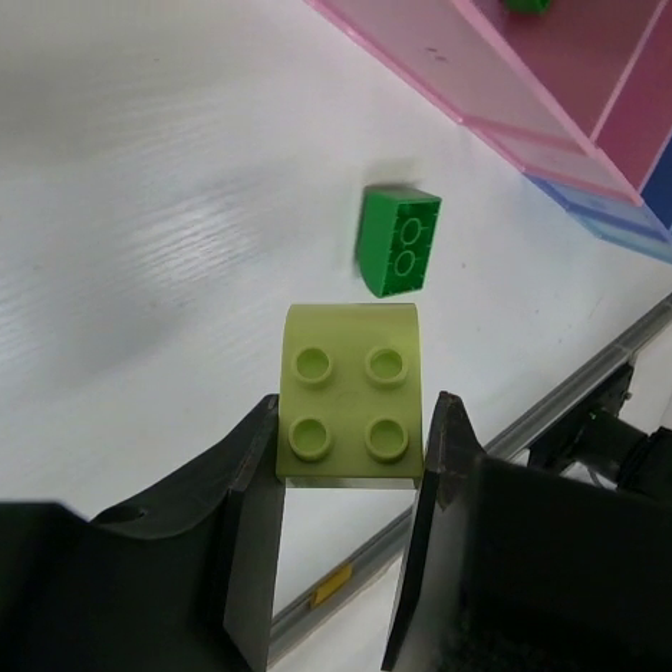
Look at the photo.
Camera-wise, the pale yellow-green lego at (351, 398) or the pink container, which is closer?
the pale yellow-green lego
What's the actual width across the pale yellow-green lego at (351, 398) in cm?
3.1 centimeters
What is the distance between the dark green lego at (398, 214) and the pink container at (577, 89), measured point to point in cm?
9.5 centimeters
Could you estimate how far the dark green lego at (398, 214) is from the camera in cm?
26.4 centimeters
